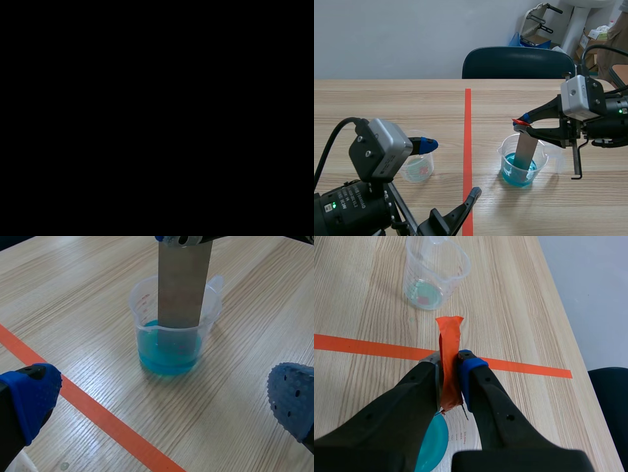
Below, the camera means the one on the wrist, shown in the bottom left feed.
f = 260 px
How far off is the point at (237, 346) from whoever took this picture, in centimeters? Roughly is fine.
Its depth is about 35 cm.
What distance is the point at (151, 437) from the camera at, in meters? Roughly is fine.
0.26 m or so.
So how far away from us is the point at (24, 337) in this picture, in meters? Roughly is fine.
0.34 m.
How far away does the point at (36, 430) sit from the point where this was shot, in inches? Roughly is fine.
I'd estimate 4 in.
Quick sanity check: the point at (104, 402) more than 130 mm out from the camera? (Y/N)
Y
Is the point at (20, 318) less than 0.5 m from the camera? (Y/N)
Y
